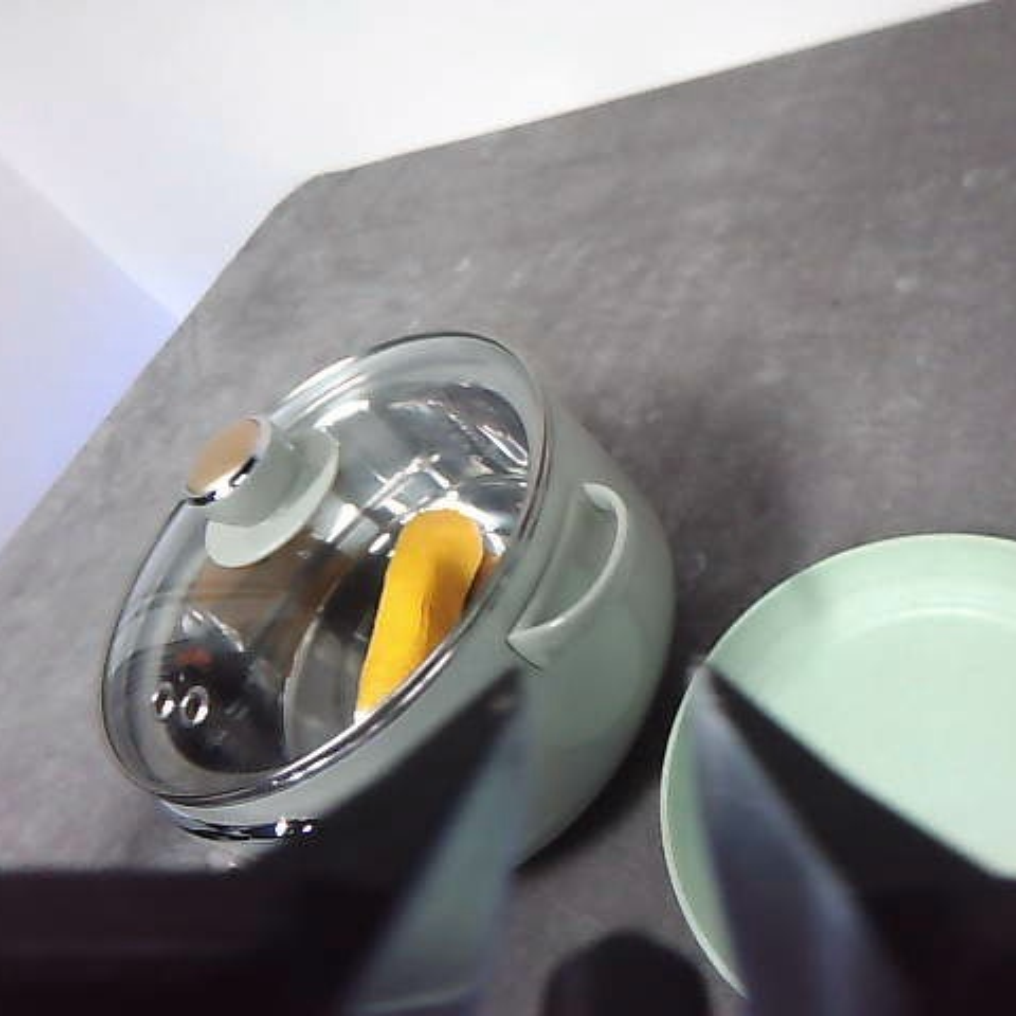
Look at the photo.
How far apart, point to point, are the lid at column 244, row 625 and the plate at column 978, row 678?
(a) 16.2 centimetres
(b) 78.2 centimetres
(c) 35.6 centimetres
c
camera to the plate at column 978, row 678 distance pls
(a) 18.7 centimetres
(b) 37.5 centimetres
b
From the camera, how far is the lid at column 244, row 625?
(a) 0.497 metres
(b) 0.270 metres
a
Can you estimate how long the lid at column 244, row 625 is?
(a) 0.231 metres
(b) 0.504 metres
a
